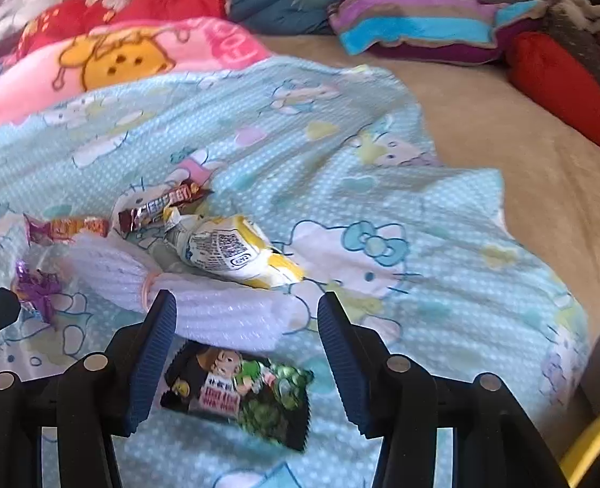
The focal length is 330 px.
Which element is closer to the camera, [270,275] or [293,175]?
[270,275]

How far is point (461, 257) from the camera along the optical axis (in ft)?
0.718

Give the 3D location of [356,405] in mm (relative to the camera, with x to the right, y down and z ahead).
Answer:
(16, 42, 77)

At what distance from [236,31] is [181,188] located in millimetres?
349

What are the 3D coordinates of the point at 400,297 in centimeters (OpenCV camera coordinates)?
(6.8, 3.6, 21.2)

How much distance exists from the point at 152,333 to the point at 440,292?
0.603 ft

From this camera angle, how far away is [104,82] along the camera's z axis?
40.1 cm

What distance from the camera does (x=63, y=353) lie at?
6.58 inches

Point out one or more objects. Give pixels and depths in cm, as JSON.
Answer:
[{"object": "dark green wrapper", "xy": [239, 393], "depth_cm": 15.4}, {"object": "white knitted cloth", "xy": [195, 294], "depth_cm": 16.8}, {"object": "yellow-white packet", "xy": [235, 249], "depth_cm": 18.1}, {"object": "brown bar wrapper", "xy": [158, 207], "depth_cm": 24.3}, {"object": "striped pillow", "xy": [422, 17], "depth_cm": 48.9}, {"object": "orange wrapper", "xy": [67, 227], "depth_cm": 22.5}]

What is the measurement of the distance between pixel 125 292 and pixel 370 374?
155mm

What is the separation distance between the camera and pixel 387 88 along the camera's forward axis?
0.443 metres

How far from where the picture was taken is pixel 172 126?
31.2 cm

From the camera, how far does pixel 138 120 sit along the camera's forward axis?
34.2 cm

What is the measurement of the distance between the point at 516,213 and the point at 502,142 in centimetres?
15.3

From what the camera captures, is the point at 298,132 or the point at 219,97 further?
the point at 219,97

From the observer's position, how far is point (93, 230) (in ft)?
0.761

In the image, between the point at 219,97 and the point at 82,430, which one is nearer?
the point at 82,430

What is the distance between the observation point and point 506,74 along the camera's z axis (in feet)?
1.900
